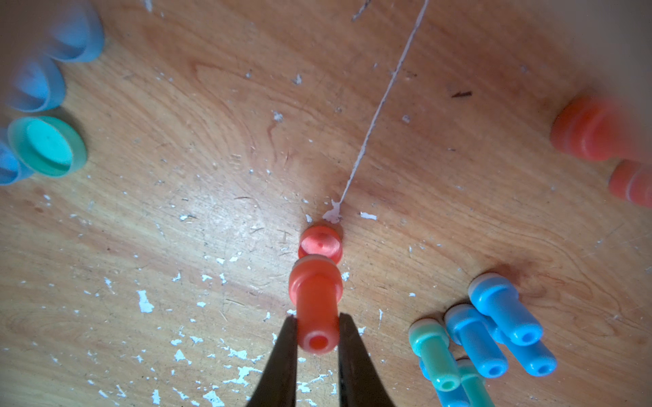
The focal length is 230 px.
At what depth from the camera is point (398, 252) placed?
14.4cm

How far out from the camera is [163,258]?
14.0cm

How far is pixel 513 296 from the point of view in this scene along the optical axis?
0.14 meters

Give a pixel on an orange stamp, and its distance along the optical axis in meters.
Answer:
[314, 292], 0.095 meters

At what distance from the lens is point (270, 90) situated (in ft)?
0.35

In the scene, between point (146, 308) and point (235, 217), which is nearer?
point (235, 217)

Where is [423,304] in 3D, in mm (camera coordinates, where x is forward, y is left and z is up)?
(162, -74, -70)

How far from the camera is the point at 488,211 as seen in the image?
134 mm

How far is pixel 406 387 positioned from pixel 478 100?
21.9cm

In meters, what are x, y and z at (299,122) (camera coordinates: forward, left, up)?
(0.112, 0.010, 0.035)

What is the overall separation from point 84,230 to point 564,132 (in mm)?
260

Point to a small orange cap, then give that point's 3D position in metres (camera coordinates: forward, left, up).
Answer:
(320,243), at (0.126, 0.000, -0.023)

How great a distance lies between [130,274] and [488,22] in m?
0.23

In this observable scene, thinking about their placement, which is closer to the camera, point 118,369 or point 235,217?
point 235,217

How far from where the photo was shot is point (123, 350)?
0.564ft

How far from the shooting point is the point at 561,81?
10.8 cm

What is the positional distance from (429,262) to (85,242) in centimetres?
21.0

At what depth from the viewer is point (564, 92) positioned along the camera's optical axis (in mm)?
110
